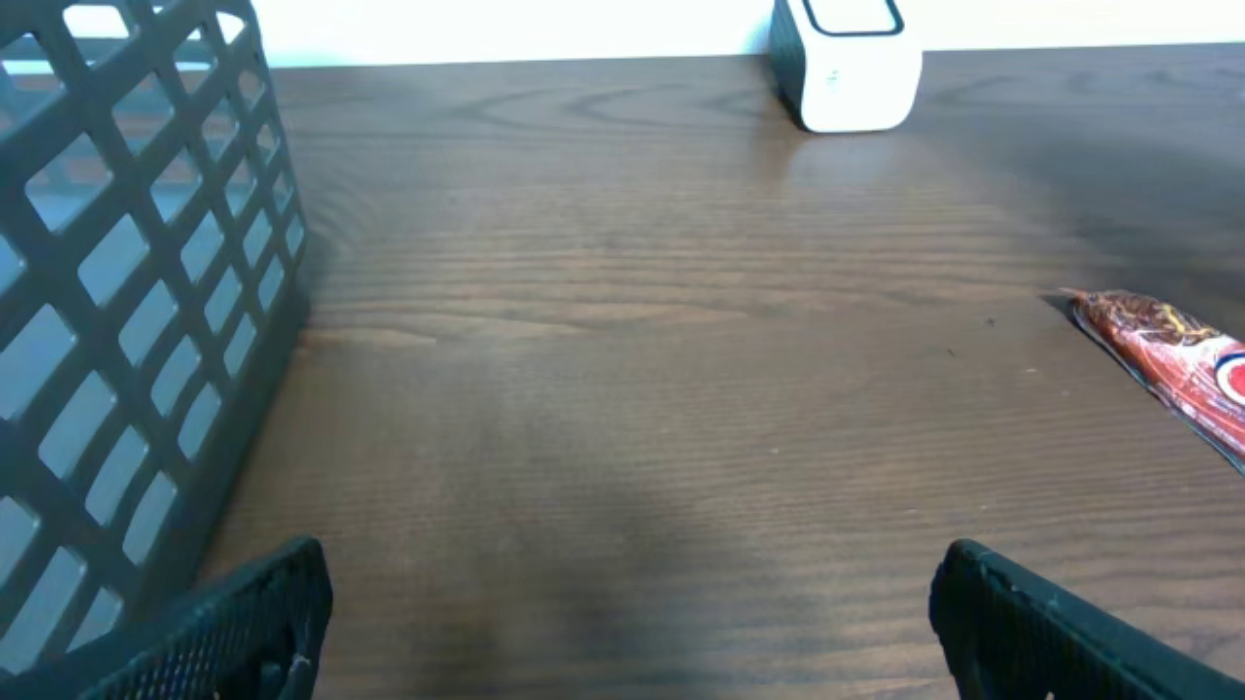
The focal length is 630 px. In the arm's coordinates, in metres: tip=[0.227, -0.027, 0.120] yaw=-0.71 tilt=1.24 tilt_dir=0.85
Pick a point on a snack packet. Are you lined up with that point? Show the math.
Snack packet: at (1181, 358)
Spot straight below the gripper: below the picture
Offset right in the picture ≈ 0.266 m
Offset up in the picture ≈ 0.164 m
Picture right, in the arm's axes = (cos(yaw), sin(yaw)) = (cos(-0.71), sin(-0.71)) = (0.758, -0.652)
Picture up, in the arm's axes = (-sin(yaw), cos(yaw)) = (0.652, 0.758)
Move = offset right × picture right + offset up × picture up = 0.266 × (0.758, -0.652) + 0.164 × (0.652, 0.758) = (0.309, -0.049) m
Target = tip + move = (0.227, -0.027) + (0.309, -0.049) = (0.536, -0.076) m
Distance to move = √(0.309² + (-0.049)²) = 0.313 m
Lined up (within 0.02 m)? 0.313 ≥ 0.02, so no
